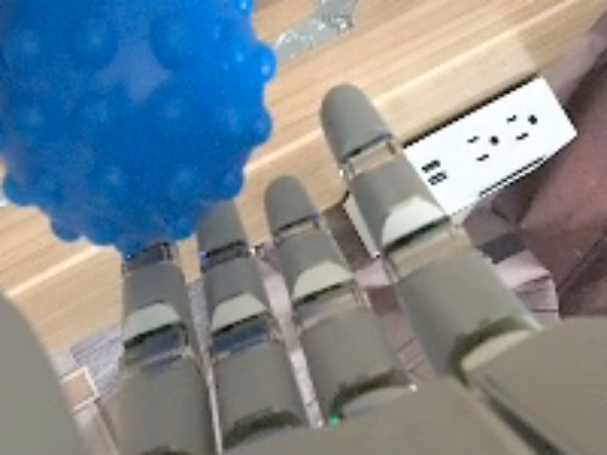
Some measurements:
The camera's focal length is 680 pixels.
The distance between the camera and the stress ball at 122,80 comes out to 11.8 centimeters.
The distance between the camera and point 490,141 comes out to 47.0 centimeters.
The distance between the camera and point 474,147 comes out to 46.8 centimeters.
The distance between the camera and point 538,125 comes out to 48.0 centimeters.
The distance between the camera and point 22,250 comes out to 26.8 centimeters.
The distance between the camera and point 511,125 comes out to 47.5 centimeters.
The vector from point 22,250 to the stress ball at 122,80 has a length of 17.6 centimeters.
